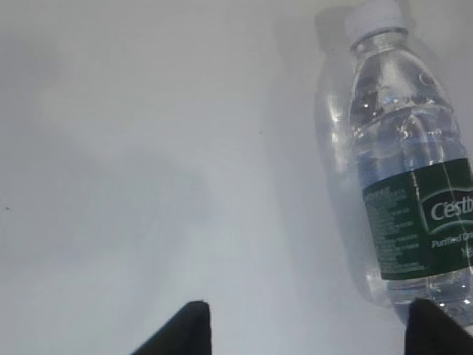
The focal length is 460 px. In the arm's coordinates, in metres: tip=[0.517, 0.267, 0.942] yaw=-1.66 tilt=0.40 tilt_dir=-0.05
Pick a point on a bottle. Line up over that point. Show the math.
Bottle: at (430, 231)
Spot straight below the gripper: (307, 271)
Error right in the picture ≈ 0.060 m
Error up in the picture ≈ 0.026 m
Picture right, in the arm's axes = (cos(yaw), sin(yaw)) = (cos(-1.66), sin(-1.66)) = (-0.089, -0.996)
Picture up, in the arm's axes = (-sin(yaw), cos(yaw)) = (0.996, -0.089)
Move = error right · picture right + error up · picture up = 0.060 · (-0.089, -0.996) + 0.026 · (0.996, -0.089) = (0.021, -0.062) m
Goal = tip + move = (0.517, 0.267) + (0.021, -0.062) = (0.538, 0.205) m
Distance to move = √(0.021² + (-0.062)²) = 0.065 m
Lined up before the move (within 0.02 m)? 0.065 ≥ 0.02, so no
